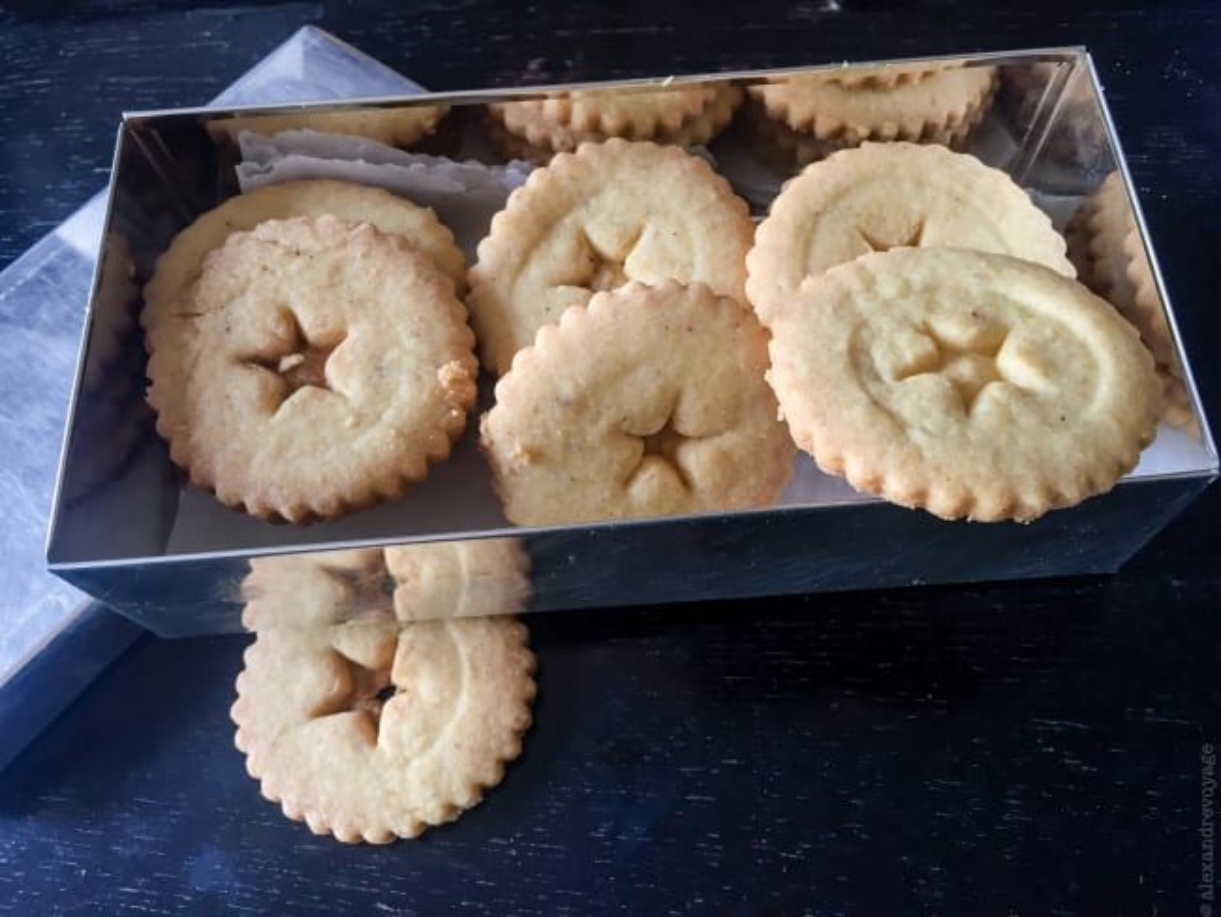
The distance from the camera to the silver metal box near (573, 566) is 30.7 centimeters.
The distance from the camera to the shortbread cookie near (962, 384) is 29.9 centimeters.
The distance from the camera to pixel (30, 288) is 35.4 centimeters.
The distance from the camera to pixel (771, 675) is 32.8 centimeters.
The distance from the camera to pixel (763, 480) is 31.5 centimeters.
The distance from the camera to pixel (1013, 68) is 33.8 centimeters.
